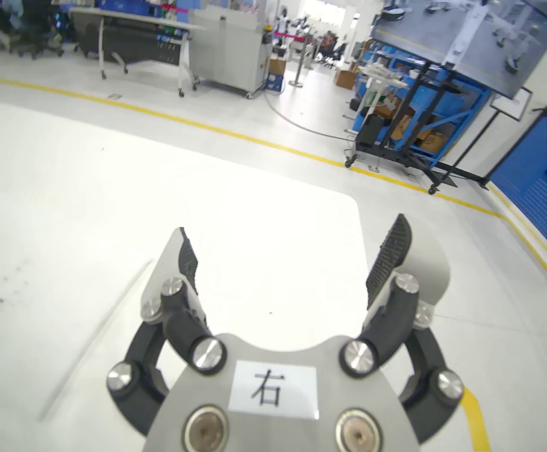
The distance between the lens and the point at x=315, y=156 is 2.14 m.
Depth-wise, the point at x=503, y=215 exceeds the point at x=260, y=285 by 1.82 m.
The range from the camera to the point at x=466, y=224 is 1.81 m.
In this image, the depth of the point at x=457, y=314 is roughly 1.13 m.
From the point at x=260, y=285 to the point at x=140, y=16 it is 2.97 m.
The point at x=140, y=16 sits 1.85 m from the camera.
The camera sees the point at x=466, y=287 at a depth of 1.29 m.
